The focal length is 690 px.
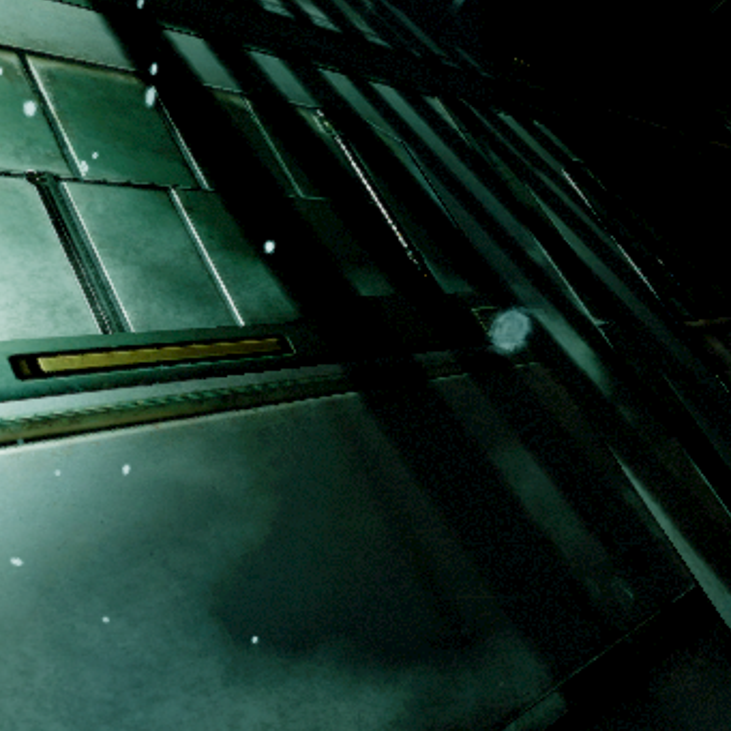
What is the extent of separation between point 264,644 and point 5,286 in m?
0.65

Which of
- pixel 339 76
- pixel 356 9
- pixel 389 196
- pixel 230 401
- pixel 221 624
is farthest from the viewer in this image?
pixel 356 9

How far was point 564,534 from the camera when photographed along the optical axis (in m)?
1.40

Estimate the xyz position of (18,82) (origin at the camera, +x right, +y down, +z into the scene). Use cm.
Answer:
(-65, -51, 130)

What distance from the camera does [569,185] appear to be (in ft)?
8.84

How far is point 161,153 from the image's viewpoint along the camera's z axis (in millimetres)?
1422

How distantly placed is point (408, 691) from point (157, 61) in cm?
143

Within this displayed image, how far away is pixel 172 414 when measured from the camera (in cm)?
102

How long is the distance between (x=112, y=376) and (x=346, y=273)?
2.18 ft

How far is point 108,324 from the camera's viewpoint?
3.52ft

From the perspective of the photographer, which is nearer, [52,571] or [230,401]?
[52,571]

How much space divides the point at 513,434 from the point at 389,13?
5.99 ft

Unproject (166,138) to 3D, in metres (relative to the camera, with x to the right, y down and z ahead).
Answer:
(-0.42, -0.46, 1.46)

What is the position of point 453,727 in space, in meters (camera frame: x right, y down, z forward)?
(0.13, 0.54, 0.96)

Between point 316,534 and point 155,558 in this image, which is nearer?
point 155,558

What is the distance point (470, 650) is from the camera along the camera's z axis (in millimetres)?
1070

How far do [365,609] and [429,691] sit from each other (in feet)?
0.50

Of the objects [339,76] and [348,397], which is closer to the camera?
[348,397]

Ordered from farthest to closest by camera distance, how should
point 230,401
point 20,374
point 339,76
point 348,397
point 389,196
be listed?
point 339,76 > point 389,196 > point 348,397 > point 230,401 > point 20,374

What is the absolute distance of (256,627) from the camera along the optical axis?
88 centimetres

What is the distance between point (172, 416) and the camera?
1.02 meters

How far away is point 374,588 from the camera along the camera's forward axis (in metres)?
1.04

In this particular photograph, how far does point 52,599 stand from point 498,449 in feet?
3.12
